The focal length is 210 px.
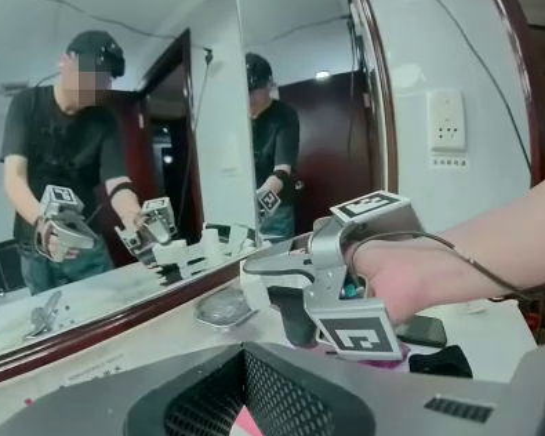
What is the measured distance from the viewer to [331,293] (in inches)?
5.65

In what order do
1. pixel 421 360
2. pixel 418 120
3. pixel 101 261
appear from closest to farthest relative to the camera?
pixel 421 360 < pixel 418 120 < pixel 101 261

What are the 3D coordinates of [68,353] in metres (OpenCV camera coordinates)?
(-0.243, 0.163, 0.147)

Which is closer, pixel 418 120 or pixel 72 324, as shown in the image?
pixel 72 324

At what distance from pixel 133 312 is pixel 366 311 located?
280 millimetres

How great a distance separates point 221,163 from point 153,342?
2.545 feet

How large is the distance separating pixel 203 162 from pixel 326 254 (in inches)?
36.39

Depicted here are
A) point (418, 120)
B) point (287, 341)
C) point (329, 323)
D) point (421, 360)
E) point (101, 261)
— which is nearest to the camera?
point (329, 323)

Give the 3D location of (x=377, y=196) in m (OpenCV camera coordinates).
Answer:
(0.110, -0.023, 0.212)

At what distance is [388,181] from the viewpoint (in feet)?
1.73

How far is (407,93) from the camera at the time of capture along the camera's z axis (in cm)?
46.7

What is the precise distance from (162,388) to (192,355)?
33 millimetres

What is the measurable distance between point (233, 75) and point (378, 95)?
570 mm

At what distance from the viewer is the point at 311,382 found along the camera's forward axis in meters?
0.06

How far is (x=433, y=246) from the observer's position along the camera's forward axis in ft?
0.48

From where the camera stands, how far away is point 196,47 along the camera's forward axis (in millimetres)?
848

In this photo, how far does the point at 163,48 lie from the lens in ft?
3.34

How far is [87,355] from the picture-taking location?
168 millimetres

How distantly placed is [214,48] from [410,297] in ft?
3.64

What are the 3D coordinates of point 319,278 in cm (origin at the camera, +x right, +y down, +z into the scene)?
(3.8, 4.8, 16.3)

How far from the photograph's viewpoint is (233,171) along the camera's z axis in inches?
33.81

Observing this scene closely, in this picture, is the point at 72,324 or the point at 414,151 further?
the point at 414,151

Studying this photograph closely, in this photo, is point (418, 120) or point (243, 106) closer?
point (418, 120)
